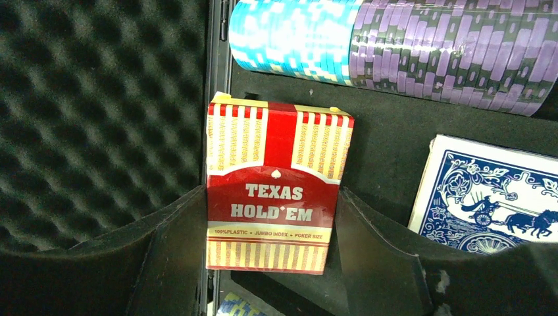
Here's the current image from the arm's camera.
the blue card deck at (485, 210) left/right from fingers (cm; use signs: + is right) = 9
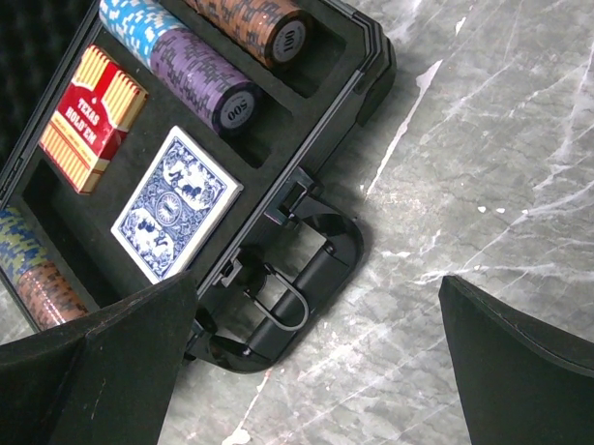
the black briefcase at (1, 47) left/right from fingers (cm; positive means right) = -25
